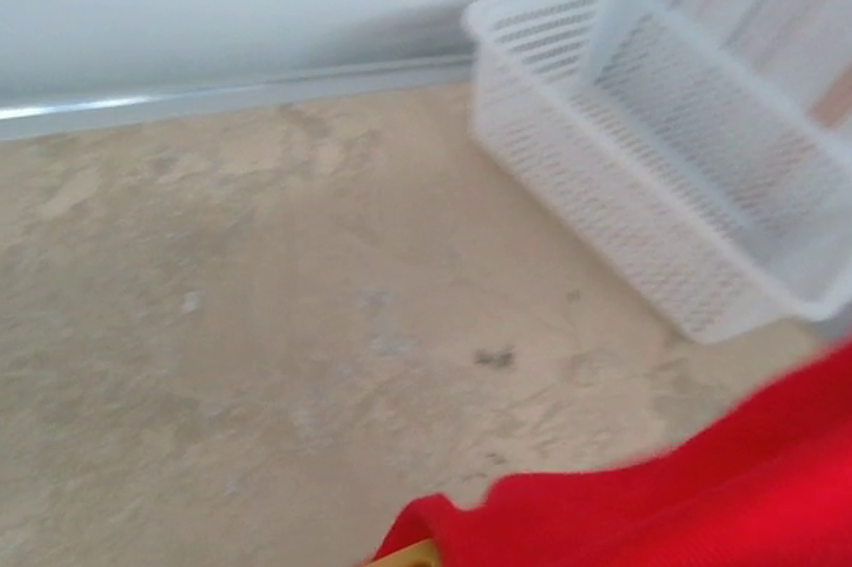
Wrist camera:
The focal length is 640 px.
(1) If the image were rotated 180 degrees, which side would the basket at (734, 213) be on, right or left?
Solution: Left.
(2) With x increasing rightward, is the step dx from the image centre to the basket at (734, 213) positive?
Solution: Yes.
